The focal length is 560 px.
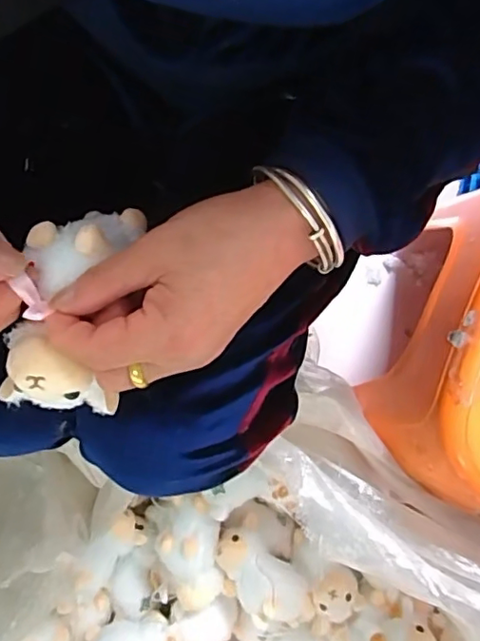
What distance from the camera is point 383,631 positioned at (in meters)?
0.646

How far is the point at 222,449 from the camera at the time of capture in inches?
13.25

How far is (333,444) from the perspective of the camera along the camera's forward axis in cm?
64.4

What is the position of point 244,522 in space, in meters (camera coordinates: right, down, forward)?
(0.004, 0.236, 0.698)

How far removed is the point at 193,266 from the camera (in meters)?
0.265

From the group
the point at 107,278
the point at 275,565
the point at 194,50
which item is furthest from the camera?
the point at 275,565

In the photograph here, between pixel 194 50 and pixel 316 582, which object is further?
pixel 316 582

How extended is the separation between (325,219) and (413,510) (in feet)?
1.317

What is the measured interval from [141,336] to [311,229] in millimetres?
98

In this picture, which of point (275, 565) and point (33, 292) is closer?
point (33, 292)

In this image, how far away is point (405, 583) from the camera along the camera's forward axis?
20.84 inches

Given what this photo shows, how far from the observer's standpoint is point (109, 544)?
66.9 cm

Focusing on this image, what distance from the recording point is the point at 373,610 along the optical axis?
2.190ft

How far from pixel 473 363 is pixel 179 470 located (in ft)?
0.893

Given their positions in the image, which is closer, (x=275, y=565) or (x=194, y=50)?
(x=194, y=50)

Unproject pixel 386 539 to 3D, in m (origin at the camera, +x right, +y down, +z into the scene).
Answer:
(0.129, 0.191, 0.527)

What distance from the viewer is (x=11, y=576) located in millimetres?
558

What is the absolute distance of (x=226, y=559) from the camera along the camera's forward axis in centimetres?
67.2

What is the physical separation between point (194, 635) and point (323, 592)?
0.157 m

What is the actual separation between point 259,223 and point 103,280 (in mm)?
83

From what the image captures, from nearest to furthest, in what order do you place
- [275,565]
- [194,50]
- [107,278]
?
[107,278]
[194,50]
[275,565]

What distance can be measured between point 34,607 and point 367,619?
36.3 cm

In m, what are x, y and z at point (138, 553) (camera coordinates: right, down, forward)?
(-0.127, 0.282, 0.722)
